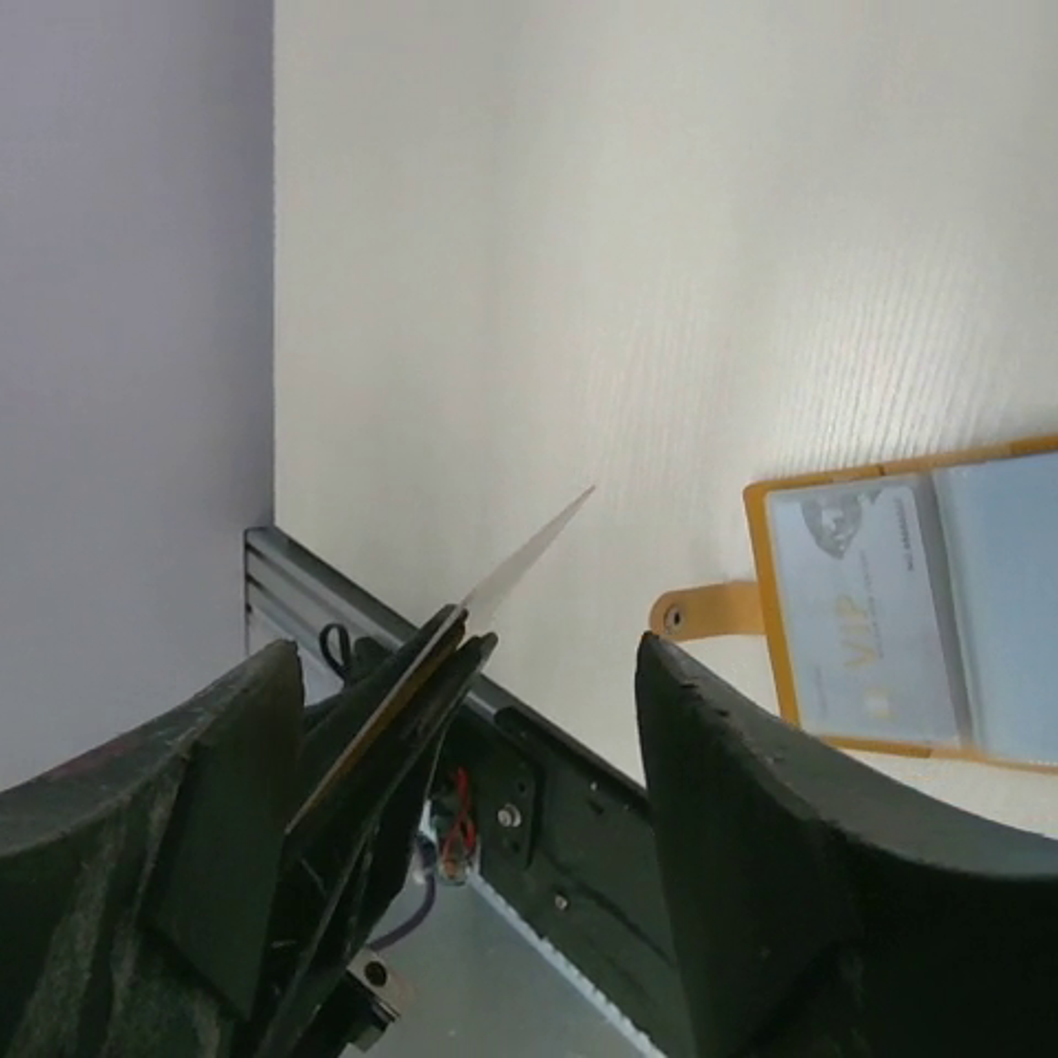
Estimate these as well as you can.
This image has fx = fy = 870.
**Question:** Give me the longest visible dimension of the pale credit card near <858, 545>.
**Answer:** 9.1 cm.

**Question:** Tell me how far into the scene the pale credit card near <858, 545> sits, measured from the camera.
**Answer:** 30.1 cm.

